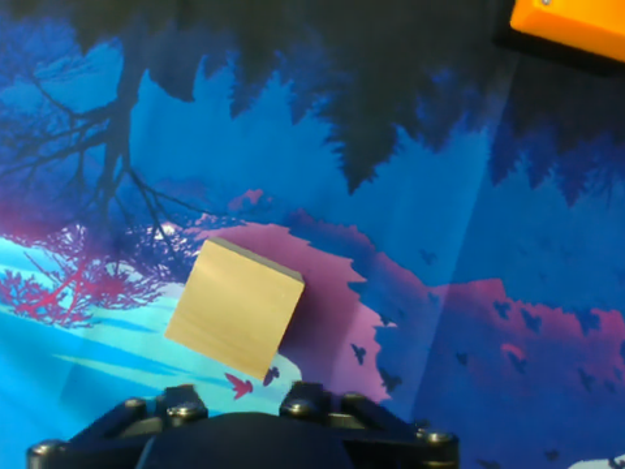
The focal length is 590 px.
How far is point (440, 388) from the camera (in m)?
0.372
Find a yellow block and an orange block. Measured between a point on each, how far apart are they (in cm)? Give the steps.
Yellow block: pixel (242, 292), depth ~ 31.8 cm
Orange block: pixel (616, 28), depth ~ 30.6 cm
Difference in the image plane ~ 23.9 cm
Depth difference = 31.8 - 30.6 = 1.2 cm
Total distance = sqrt(difference in the image plane**2 + depth difference**2) = sqrt(23.9**2 + 1.2**2) = 23.9 cm
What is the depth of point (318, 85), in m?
0.375
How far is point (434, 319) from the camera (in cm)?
37.2
